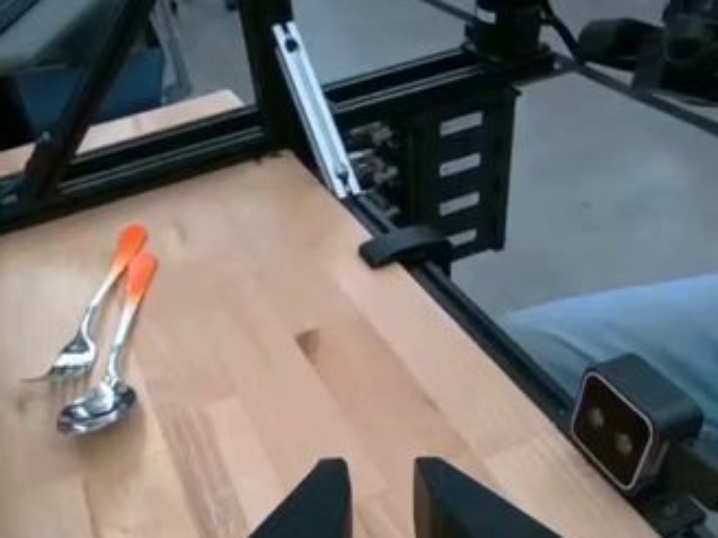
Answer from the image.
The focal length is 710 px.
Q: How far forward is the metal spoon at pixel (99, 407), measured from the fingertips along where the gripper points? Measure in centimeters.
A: 26.2 centimeters ahead.
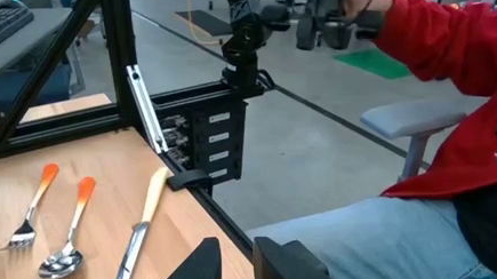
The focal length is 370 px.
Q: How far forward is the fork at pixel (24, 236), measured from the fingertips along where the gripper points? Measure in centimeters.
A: 27.7 centimeters ahead.
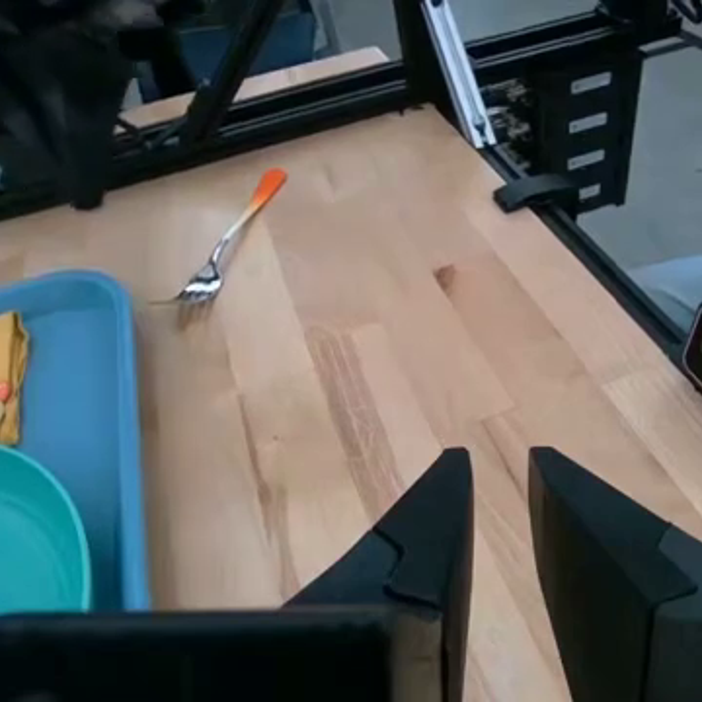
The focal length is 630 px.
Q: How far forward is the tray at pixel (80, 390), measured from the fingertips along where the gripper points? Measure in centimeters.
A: 25.6 centimeters ahead.
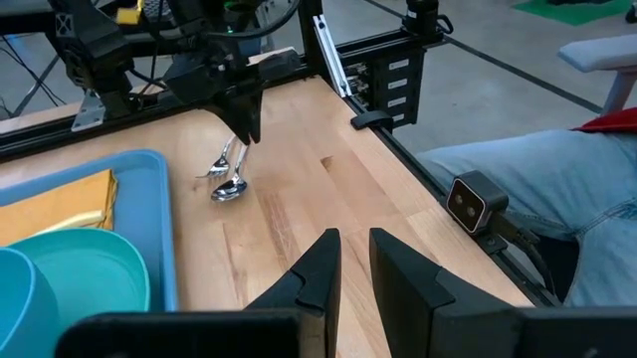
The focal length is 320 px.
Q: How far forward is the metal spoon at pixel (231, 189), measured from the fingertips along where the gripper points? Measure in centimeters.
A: 26.6 centimeters ahead.
